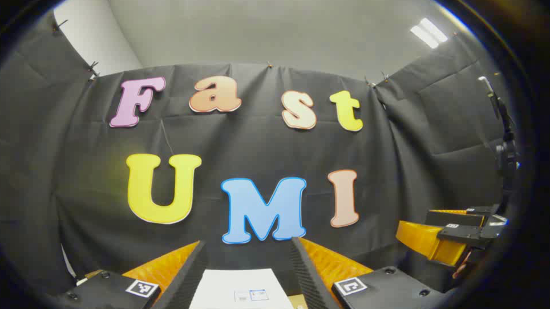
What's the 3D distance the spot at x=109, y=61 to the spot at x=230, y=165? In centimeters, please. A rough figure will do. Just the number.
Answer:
215
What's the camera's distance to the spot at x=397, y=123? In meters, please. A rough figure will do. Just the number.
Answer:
1.02
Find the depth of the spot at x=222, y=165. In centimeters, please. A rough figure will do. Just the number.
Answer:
75
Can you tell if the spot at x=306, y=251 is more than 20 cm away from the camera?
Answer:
No.
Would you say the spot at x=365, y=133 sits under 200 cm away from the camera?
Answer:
Yes.
